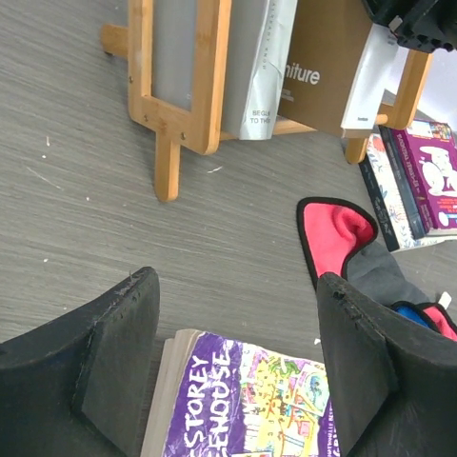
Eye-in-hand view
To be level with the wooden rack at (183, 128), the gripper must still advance 22.6 cm.
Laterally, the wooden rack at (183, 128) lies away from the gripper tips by 5.1 cm left.
